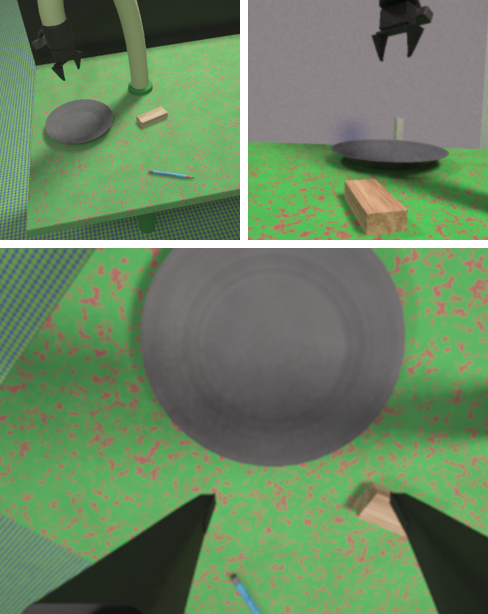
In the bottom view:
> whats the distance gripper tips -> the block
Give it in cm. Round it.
27
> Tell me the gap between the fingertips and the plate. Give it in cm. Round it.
19
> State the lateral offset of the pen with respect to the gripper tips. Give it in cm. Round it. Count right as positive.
-5
